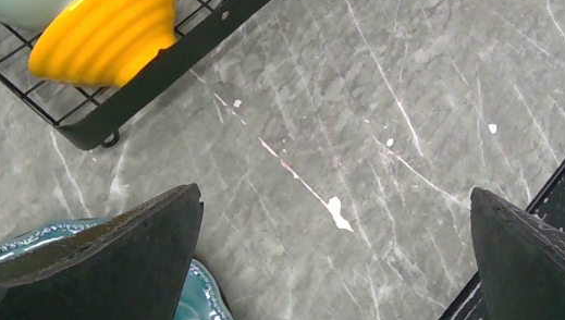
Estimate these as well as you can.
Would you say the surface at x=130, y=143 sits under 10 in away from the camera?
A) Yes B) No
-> B
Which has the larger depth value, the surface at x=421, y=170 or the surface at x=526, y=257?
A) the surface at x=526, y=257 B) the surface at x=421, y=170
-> B
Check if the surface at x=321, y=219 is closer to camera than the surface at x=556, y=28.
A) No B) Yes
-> B
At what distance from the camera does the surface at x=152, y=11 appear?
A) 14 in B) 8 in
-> A
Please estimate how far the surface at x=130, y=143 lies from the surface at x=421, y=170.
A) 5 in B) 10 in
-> B
